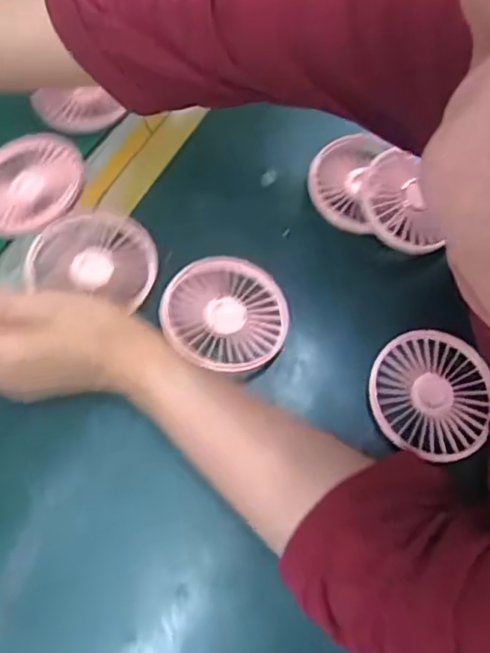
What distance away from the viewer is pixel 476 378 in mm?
428

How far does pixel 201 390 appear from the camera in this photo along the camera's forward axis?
1.243 feet

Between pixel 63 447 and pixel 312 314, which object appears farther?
pixel 312 314

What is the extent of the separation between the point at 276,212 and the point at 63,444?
0.232 m

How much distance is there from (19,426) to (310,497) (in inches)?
7.76

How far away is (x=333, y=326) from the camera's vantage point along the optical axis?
1.529 ft

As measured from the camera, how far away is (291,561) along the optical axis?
0.341 metres

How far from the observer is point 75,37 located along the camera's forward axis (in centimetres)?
36.8

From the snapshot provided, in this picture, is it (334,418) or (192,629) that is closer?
(192,629)

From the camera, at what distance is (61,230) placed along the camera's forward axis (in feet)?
1.458

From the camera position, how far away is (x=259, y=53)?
0.322 m

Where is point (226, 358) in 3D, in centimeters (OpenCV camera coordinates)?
(-1.2, 2.1, 41.8)

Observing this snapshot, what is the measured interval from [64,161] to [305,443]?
0.288 metres

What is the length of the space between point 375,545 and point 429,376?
13.9 cm

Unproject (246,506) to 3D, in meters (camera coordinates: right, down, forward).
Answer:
(0.002, 0.102, 0.361)

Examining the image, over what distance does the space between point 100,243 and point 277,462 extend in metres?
0.210

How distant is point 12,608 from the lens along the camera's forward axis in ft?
1.281

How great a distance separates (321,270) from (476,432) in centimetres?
16.3

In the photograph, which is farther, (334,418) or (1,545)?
(334,418)

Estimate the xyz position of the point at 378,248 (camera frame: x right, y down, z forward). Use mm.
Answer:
(107, -63, 464)

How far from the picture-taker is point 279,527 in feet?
1.158
